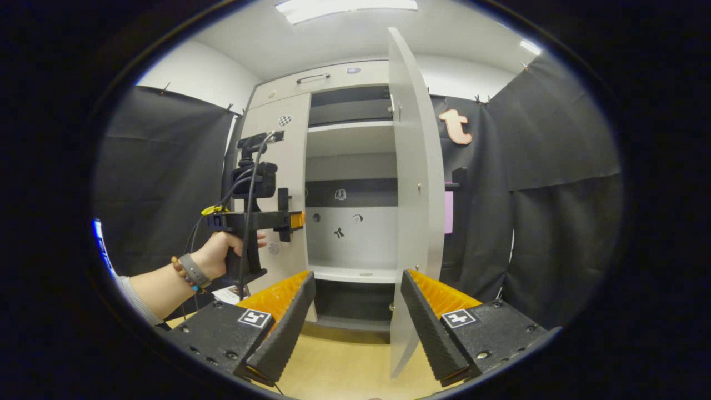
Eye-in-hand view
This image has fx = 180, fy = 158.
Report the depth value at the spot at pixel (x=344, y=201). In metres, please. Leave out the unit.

0.729

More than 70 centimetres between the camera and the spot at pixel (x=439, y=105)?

Yes.

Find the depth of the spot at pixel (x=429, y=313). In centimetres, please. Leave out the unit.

7.8

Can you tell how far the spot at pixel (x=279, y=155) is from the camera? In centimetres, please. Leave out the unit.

44.2

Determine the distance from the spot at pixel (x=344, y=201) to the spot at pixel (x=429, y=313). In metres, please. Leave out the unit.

0.663

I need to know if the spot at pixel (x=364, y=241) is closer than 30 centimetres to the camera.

No.

